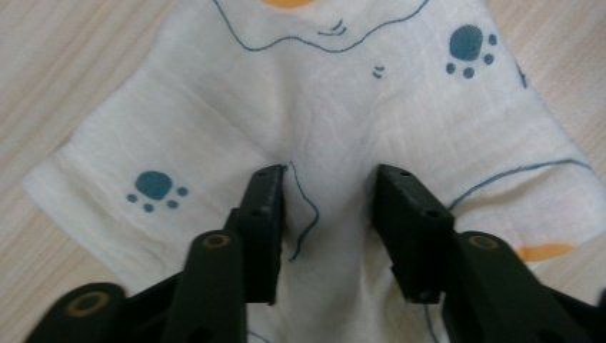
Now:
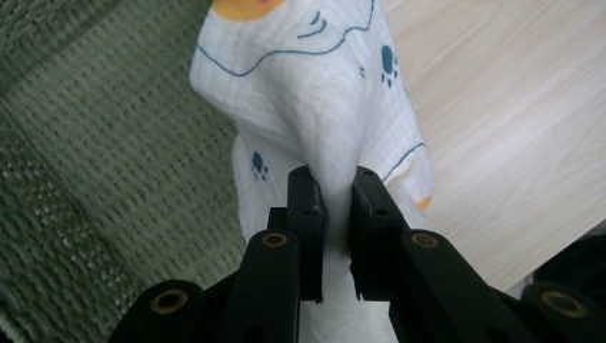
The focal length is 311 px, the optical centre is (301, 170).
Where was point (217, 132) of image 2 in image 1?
out of view
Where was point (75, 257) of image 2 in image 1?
out of view
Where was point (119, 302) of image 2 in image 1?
out of view
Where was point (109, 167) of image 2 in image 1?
out of view
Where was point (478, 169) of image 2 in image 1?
out of view
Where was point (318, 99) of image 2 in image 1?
moved
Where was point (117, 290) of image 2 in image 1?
out of view
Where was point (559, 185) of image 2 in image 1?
out of view
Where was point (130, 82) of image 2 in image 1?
out of view
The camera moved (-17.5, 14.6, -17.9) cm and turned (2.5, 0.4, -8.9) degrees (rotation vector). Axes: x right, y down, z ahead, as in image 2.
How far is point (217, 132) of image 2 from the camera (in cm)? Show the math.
Same point in image 1: out of view, so can't triangulate
Estimated depth: about 30.0 cm
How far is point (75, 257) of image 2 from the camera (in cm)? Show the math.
Same point in image 1: out of view, so can't triangulate
Estimated depth: about 27.3 cm
